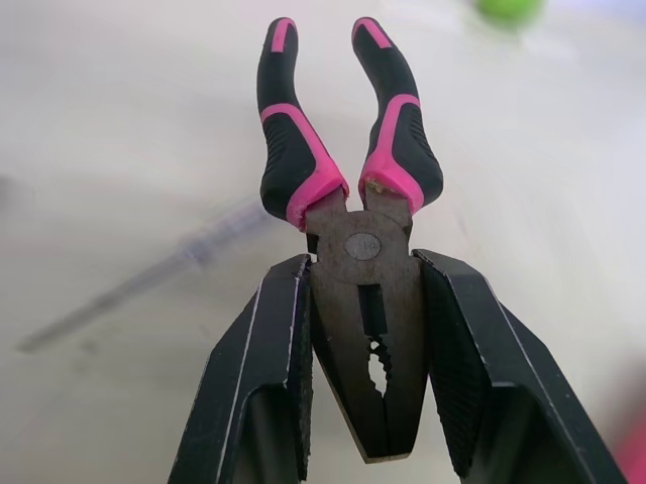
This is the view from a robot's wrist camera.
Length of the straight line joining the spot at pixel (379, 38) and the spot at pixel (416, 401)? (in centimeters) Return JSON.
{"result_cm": 12.8}

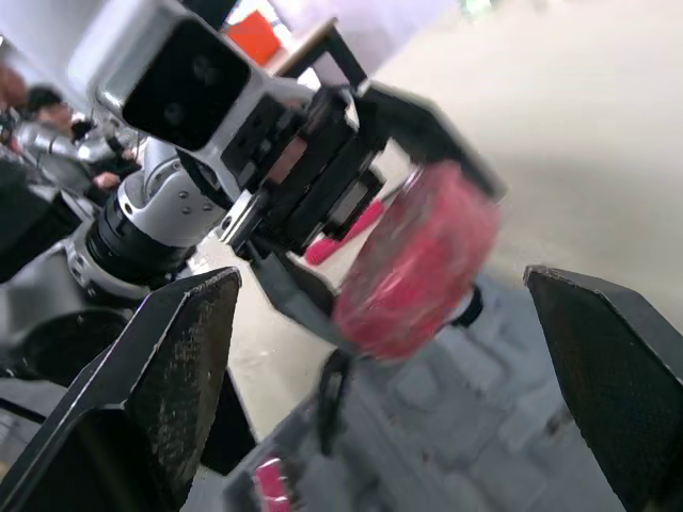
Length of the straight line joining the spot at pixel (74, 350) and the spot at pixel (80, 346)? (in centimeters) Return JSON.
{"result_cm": 0.5}

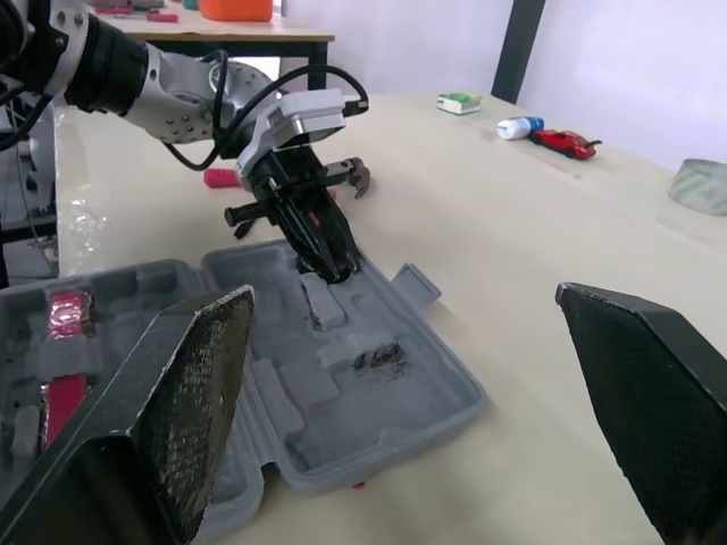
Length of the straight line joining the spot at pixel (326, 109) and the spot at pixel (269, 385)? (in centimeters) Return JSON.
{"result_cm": 18.3}

